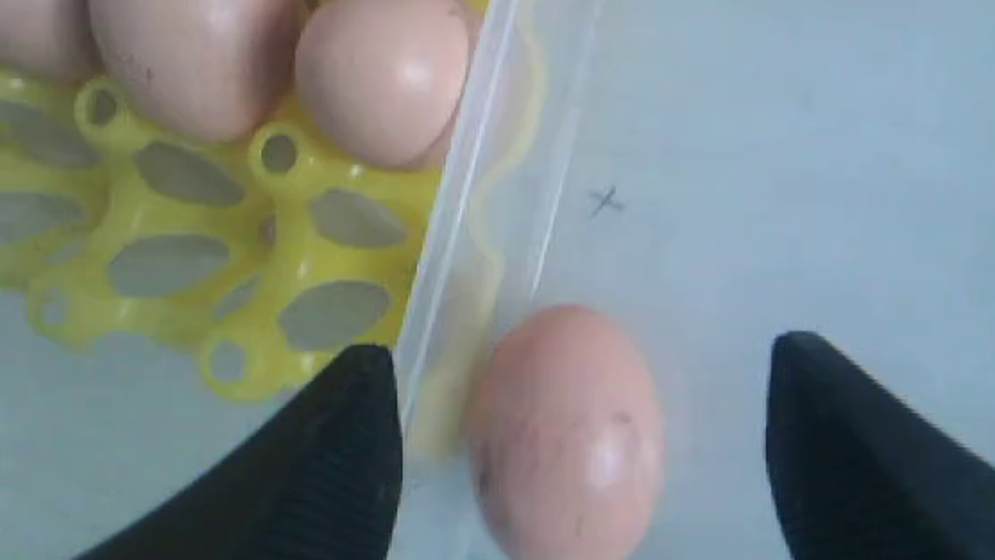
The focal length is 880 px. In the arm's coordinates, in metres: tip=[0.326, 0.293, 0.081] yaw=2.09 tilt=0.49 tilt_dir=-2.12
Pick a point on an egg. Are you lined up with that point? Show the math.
Egg: pixel (569, 444)
Spot straight below the gripper: (668, 323)
Gap right in the picture ≈ -0.014 m
Gap up in the picture ≈ -0.020 m
Picture right, in the arm's axes = (cos(yaw), sin(yaw)) = (cos(2.09), sin(2.09)) = (-0.496, 0.868)
Picture up, in the arm's axes = (-sin(yaw), cos(yaw)) = (-0.868, -0.496)
Move = gap right * picture right + gap up * picture up = -0.014 * (-0.496, 0.868) + (-0.020) * (-0.868, -0.496) = (0.024, -0.002) m
Target = tip + move = (0.326, 0.293) + (0.024, -0.002) = (0.350, 0.291) m
Distance to move = sqrt(0.024^2 + (-0.002)^2) = 0.024 m
Lined up (within 0.02 m)? 0.024 >= 0.02, so no
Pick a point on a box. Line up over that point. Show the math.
Box: pixel (521, 33)
Spot straight below the gripper: (668, 323)
Gap right in the picture ≈ -0.028 m
Gap up in the picture ≈ 0.066 m
Picture right, in the arm's axes = (cos(yaw), sin(yaw)) = (cos(2.09), sin(2.09)) = (-0.496, 0.868)
Picture up, in the arm's axes = (-sin(yaw), cos(yaw)) = (-0.868, -0.496)
Move = gap right * picture right + gap up * picture up = -0.028 * (-0.496, 0.868) + 0.066 * (-0.868, -0.496) = (-0.043, -0.057) m
Target = tip + move = (0.326, 0.293) + (-0.043, -0.057) = (0.283, 0.236) m
Distance to move = sqrt((-0.043)^2 + (-0.057)^2) = 0.071 m
Lined up before the move (within 0.02 m)? 0.071 >= 0.02, so no
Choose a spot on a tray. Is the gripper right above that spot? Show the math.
Tray: pixel (108, 283)
Spot straight below the gripper: (668, 323)
Gap right in the picture ≈ -0.129 m
Gap up in the picture ≈ 0.008 m
Picture right, in the arm's axes = (cos(yaw), sin(yaw)) = (cos(2.09), sin(2.09)) = (-0.496, 0.868)
Picture up, in the arm's axes = (-sin(yaw), cos(yaw)) = (-0.868, -0.496)
Move = gap right * picture right + gap up * picture up = -0.129 * (-0.496, 0.868) + 0.008 * (-0.868, -0.496) = (0.057, -0.116) m
Target = tip + move = (0.326, 0.293) + (0.057, -0.116) = (0.383, 0.177) m
Distance to move = sqrt(0.057^2 + (-0.116)^2) = 0.129 m
Lined up (within 0.02 m)? 0.129 >= 0.02, so no
